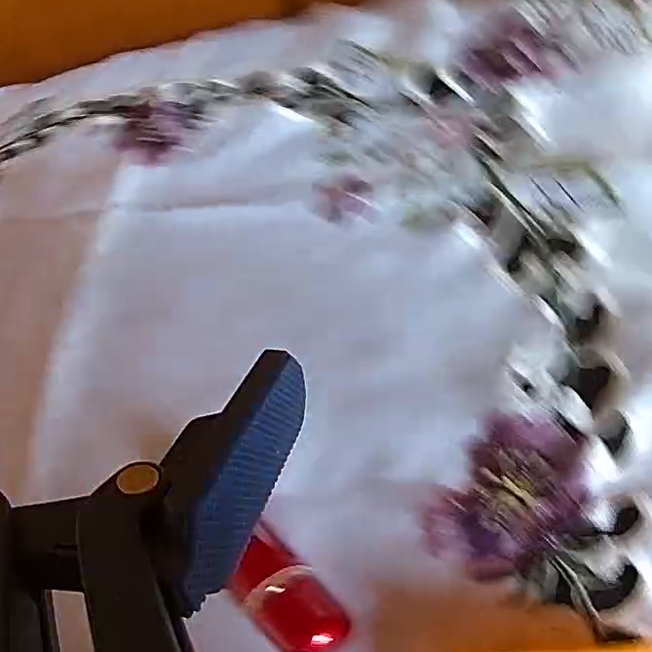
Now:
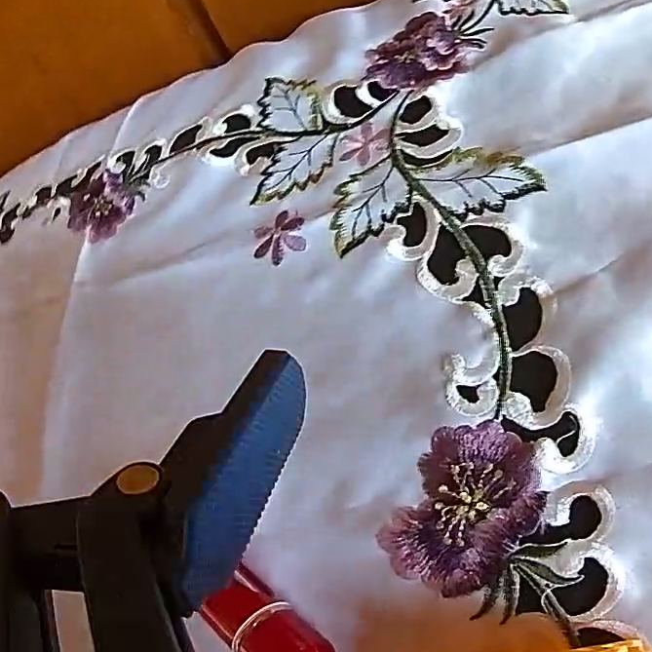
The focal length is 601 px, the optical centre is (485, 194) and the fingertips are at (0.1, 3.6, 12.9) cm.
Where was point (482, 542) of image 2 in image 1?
[520, 530]
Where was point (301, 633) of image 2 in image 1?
[321, 602]
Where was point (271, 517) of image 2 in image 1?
[298, 483]
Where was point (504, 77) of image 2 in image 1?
[586, 92]
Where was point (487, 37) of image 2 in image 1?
[573, 51]
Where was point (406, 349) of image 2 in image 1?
[465, 332]
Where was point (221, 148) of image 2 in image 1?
[288, 99]
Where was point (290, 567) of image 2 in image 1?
[315, 532]
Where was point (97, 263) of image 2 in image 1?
[140, 188]
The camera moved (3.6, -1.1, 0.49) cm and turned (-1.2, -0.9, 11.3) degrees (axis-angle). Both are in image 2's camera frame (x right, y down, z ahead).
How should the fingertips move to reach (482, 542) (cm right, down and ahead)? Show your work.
In image 1: (520, 530)
Lens distortion: too large to triangulate
Estimated depth ≈ 17.0 cm
Right of the camera ≈ -0.1 cm
Down from the camera ≈ 11.2 cm
Offset = (right, down, depth) − fingertips = (-0.1, 11.2, 17.0) − (0.1, 3.6, 12.9) = (-0.2, 7.6, 4.1) cm
Would the fingertips close on that exact spot? no
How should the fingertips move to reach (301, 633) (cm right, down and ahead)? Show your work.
In image 1: (321, 602)
Lens distortion: too large to triangulate
Estimated depth ≈ 14.4 cm
Right of the camera ≈ -5.7 cm
Down from the camera ≈ 13.7 cm
Offset = (right, down, depth) − fingertips = (-5.7, 13.7, 14.4) − (0.1, 3.6, 12.9) = (-5.8, 10.1, 1.5) cm
Would the fingertips close on that exact spot? no
